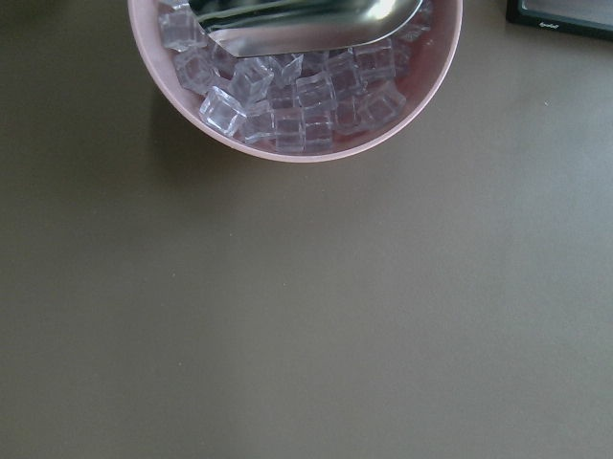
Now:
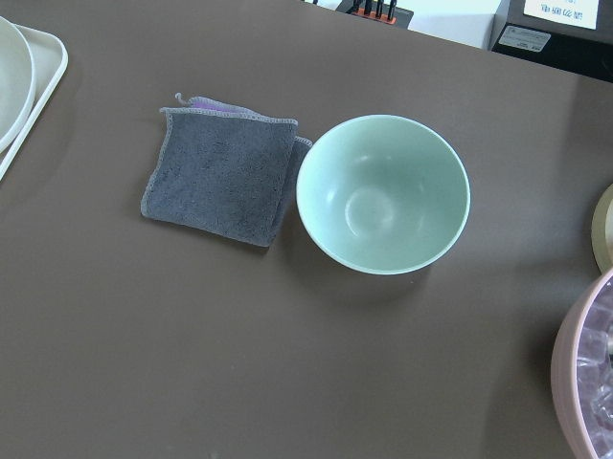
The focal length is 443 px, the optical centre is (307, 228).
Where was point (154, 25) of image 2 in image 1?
out of view
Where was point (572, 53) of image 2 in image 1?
out of view
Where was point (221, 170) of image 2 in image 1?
out of view
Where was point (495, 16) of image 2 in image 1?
out of view
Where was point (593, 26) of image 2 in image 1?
out of view
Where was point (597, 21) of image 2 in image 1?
out of view
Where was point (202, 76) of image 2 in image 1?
out of view
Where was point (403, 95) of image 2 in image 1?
out of view
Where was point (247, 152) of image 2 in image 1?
out of view
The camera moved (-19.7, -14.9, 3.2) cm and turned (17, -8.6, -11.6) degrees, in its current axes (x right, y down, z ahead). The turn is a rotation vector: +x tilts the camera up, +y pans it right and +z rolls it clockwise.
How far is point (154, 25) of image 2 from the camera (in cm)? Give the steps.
Match in image 1: out of view, so can't triangulate
Depth ≈ 47.1 cm
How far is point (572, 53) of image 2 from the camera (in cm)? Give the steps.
Match in image 1: out of view, so can't triangulate
Depth ≈ 51.3 cm
